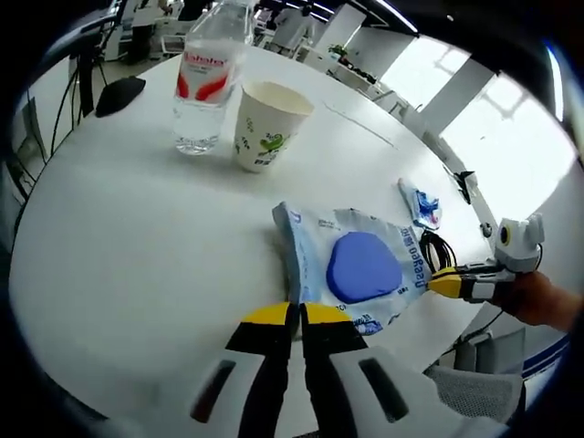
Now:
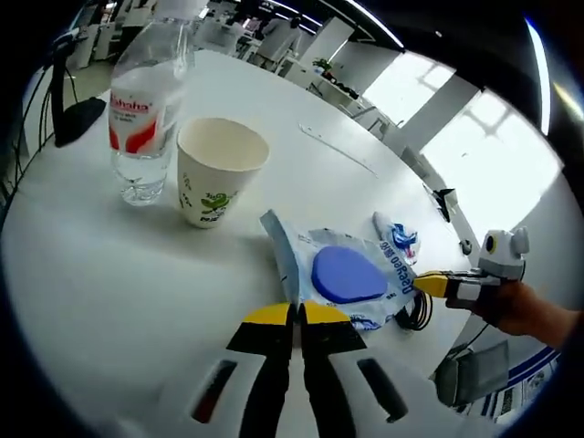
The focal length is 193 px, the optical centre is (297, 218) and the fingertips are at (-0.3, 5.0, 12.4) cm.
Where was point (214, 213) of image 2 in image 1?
[269, 155]
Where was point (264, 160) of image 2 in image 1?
[311, 111]
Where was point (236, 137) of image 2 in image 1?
[287, 96]
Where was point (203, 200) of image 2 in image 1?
[262, 140]
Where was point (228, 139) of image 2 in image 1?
[278, 98]
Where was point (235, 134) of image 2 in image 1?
[286, 95]
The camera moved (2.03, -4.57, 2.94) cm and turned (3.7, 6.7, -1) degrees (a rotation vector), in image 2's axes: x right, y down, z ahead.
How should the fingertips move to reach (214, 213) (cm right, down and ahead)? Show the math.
Match in image 1: (269, 155)
Lens distortion: small
Corrected for the turn = (269, 155) rotated by (-3.7, -6.7, 1) degrees = (247, 167)
Shift in y = 167 - 213 = -46 px
Pixels from centre = 167 - 218 = -51 px
Depth = (focal length * move down - pixels from centre * move ahead) / shift = (193 * (-4.57) - (-51) * 2.94) / (-46) = (-882.01 - (-149.94)) / (-46) = -732.07 / (-46) = 15.9 cm
Right of the camera ≈ -7.3 cm
Down from the camera ≈ -0.5 cm
Offset = (right, down, depth) - fingertips = (-7.3, -0.5, 15.9) - (-0.3, 5.0, 12.4) = (-7.0, -5.5, 3.5) cm
If I closed now, would that point be between the fingertips? no
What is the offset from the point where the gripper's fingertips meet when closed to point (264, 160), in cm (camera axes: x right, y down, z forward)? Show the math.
Match in image 1: (311, 111)
Lens distortion: too large to triangulate
Depth ≈ 13.8 cm
Right of the camera ≈ -2.5 cm
Down from the camera ≈ -4.3 cm
Offset = (right, down, depth) - fingertips = (-2.5, -4.3, 13.8) - (-0.3, 5.0, 12.4) = (-2.2, -9.3, 1.4) cm
If I closed now, would that point be between the fingertips? no
